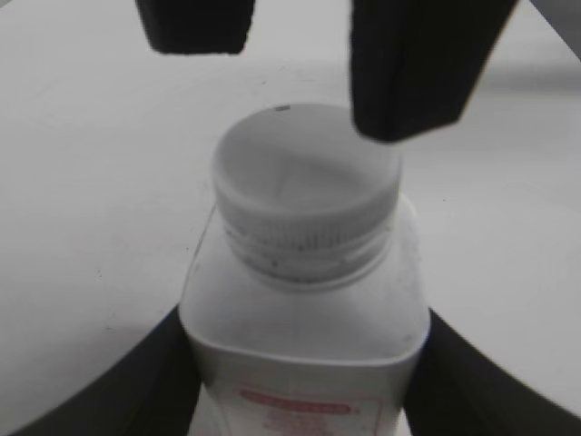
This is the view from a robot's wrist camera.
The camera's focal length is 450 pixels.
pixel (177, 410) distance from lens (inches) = 4
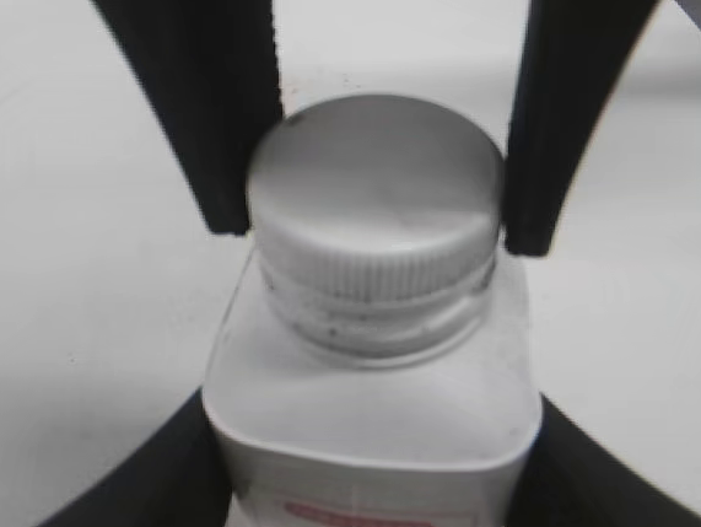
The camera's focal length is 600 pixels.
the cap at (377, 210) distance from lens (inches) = 3
